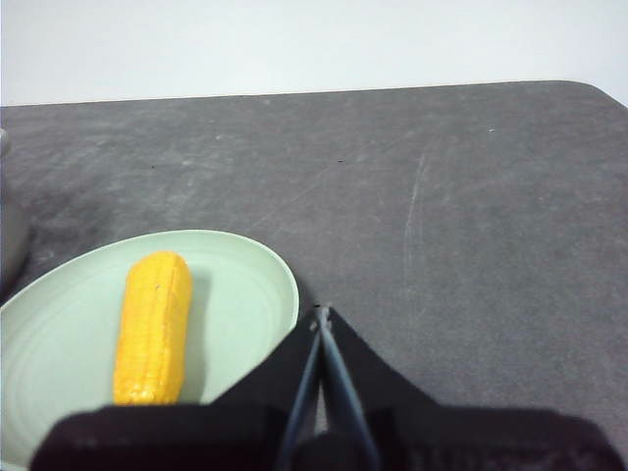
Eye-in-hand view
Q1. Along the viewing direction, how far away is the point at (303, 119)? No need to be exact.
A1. approx. 26 inches

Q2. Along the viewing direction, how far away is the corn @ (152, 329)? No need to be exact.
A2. approx. 10 inches

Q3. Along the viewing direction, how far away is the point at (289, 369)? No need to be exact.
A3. approx. 4 inches

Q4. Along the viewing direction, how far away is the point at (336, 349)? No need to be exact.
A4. approx. 4 inches

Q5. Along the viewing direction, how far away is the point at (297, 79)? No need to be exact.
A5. approx. 30 inches

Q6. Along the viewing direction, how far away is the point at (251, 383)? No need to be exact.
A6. approx. 3 inches

